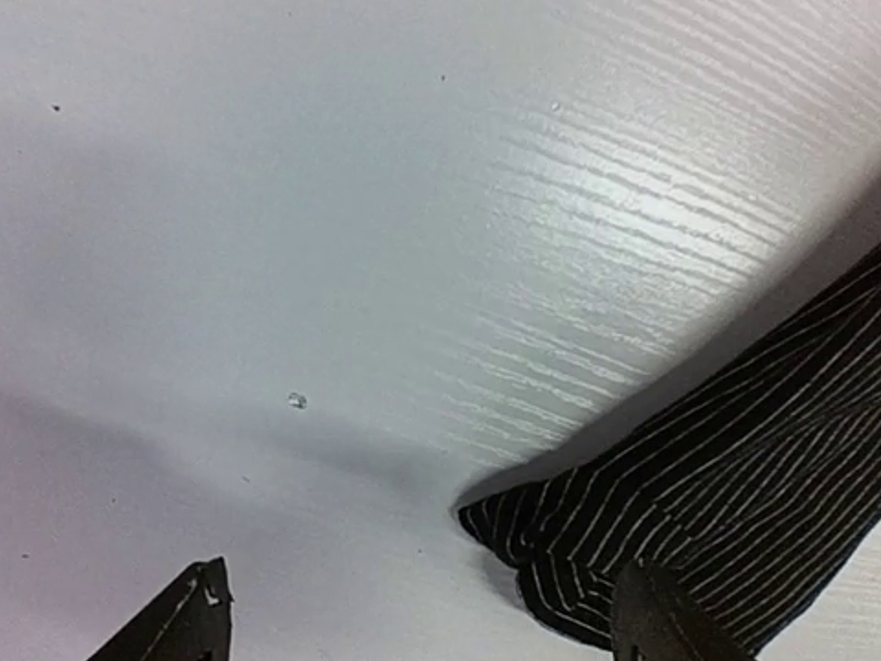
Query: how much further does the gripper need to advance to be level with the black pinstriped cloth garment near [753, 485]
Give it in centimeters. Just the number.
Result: 5.2
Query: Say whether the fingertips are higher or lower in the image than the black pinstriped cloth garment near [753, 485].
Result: lower
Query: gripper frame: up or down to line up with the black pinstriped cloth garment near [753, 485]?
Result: down
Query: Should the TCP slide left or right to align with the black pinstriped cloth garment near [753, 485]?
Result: right
